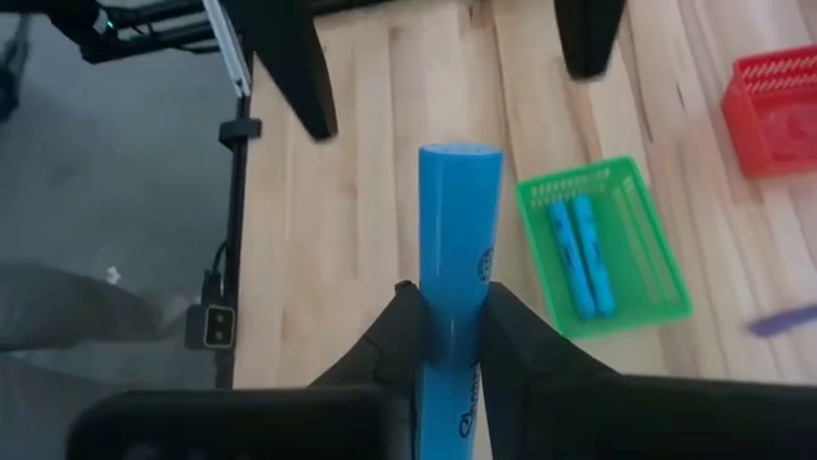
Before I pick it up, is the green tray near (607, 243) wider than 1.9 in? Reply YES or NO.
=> YES.
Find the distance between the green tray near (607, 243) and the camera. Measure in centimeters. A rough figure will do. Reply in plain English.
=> The green tray near (607, 243) is at a depth of 41 cm.
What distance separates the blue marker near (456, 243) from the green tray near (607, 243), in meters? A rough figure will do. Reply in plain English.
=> A string stretched from the blue marker near (456, 243) to the green tray near (607, 243) would measure 0.38 m.
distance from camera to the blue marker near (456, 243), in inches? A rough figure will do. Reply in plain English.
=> The distance between the lens and the blue marker near (456, 243) is 3 in.
